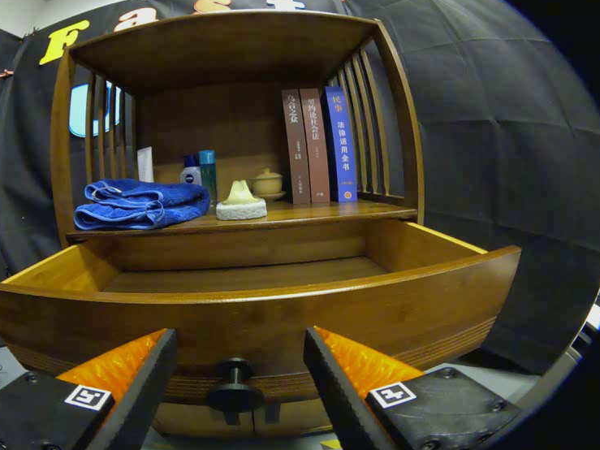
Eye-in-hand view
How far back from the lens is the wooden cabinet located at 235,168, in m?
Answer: Its depth is about 0.635 m.
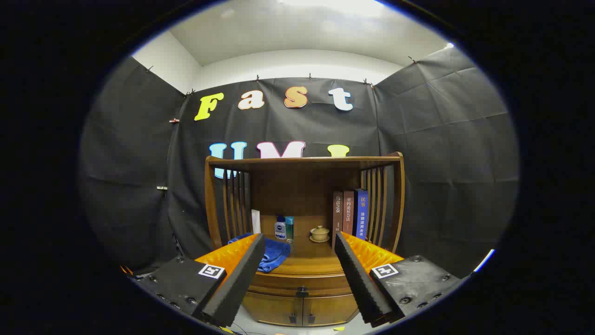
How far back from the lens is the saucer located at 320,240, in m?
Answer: Its depth is about 0.579 m.
